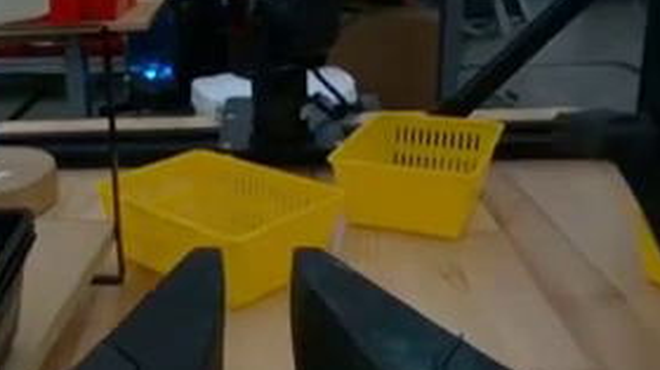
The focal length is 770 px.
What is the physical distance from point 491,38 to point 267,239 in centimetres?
339.0

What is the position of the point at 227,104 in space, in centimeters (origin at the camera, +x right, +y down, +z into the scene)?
(-11.2, -8.6, 81.4)

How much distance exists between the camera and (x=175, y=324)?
0.078 m

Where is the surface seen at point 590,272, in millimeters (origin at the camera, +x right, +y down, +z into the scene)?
(181, 61, 583)

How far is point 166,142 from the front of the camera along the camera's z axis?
2.621 ft

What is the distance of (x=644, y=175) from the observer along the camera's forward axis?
47.7 cm

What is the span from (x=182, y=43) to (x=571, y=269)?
9.075 feet

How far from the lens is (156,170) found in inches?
23.85

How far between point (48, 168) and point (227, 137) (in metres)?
0.193

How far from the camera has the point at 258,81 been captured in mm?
758

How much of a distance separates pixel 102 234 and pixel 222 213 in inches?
5.10

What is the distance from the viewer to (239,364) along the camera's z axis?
1.479ft

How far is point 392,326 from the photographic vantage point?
0.082 metres

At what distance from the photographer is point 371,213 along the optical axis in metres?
0.638

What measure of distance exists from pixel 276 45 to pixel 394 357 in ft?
2.220

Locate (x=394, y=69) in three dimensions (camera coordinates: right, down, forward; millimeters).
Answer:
(205, -388, 2616)

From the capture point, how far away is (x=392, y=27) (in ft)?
8.463

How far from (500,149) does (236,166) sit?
329mm

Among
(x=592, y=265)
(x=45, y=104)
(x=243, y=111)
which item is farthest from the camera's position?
(x=45, y=104)

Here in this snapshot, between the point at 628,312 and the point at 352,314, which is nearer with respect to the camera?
the point at 352,314

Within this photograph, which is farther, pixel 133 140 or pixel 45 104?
pixel 45 104

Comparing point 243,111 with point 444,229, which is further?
point 243,111

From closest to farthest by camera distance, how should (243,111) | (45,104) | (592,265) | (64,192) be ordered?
(592,265) < (64,192) < (243,111) < (45,104)
